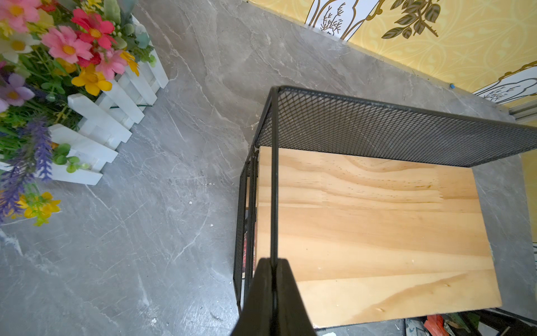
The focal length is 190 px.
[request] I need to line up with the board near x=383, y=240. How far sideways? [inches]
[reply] 4.6 to the right
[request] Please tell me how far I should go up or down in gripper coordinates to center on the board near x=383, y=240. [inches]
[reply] 2.6 down
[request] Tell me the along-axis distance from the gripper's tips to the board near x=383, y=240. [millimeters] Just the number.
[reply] 76
